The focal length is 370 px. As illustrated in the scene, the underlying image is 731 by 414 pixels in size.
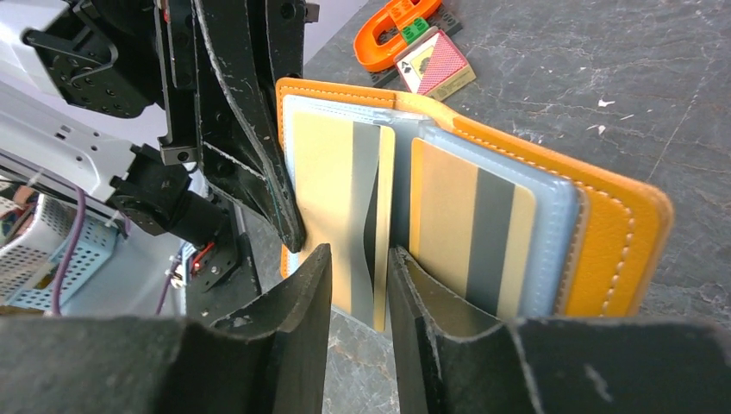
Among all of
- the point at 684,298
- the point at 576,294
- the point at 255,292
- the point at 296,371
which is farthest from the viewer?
the point at 255,292

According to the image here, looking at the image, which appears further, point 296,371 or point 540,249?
point 540,249

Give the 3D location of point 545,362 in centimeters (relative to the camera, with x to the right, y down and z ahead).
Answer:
(1.6, 1.3, 3.2)

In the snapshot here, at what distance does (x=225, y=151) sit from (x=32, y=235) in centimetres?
68.1

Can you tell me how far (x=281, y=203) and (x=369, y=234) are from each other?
2.00 inches

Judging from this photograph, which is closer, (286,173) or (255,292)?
(286,173)

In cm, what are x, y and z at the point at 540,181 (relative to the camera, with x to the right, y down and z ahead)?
(4.2, -0.6, 8.8)

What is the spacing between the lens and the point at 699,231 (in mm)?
207

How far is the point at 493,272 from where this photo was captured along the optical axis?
0.104 m

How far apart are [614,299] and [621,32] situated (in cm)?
31.4

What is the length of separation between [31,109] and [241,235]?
0.249 meters

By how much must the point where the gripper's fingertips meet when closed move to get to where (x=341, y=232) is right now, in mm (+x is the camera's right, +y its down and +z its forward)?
(-7, -7, 2)

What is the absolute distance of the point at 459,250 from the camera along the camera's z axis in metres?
0.113

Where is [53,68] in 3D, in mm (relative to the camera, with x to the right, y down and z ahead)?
(-216, -97, 257)

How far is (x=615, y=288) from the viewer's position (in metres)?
0.086

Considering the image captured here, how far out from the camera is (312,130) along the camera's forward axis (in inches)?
5.88

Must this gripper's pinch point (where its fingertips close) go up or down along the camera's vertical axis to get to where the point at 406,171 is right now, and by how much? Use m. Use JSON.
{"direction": "up", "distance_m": 0.029}

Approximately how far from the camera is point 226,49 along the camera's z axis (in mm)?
165

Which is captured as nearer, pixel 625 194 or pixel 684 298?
pixel 625 194

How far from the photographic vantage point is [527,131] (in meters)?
0.309

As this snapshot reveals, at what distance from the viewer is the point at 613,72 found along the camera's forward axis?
0.951ft

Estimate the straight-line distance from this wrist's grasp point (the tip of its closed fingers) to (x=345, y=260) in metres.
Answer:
0.008

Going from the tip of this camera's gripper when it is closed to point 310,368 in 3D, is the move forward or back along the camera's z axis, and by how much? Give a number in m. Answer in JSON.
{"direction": "back", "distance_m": 0.066}

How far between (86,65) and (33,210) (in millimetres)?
601

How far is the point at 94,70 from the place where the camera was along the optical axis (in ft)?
0.823

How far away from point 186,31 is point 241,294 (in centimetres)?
32.1

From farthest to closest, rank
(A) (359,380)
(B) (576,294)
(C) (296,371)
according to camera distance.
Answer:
(A) (359,380), (B) (576,294), (C) (296,371)
